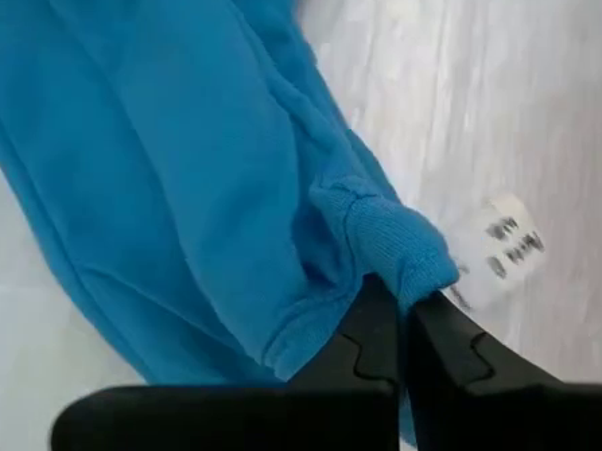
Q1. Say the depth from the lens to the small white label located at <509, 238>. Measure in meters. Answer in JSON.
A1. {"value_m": 0.184}

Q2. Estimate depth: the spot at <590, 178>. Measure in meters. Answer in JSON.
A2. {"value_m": 0.189}

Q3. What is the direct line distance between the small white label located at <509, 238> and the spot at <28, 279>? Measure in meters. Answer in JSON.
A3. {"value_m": 0.196}

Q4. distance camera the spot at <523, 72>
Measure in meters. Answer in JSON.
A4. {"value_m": 0.200}

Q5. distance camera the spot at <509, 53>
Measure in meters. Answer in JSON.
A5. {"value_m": 0.202}

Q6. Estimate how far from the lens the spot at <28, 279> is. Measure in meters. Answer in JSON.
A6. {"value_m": 0.179}

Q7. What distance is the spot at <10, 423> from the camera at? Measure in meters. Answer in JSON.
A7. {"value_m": 0.169}

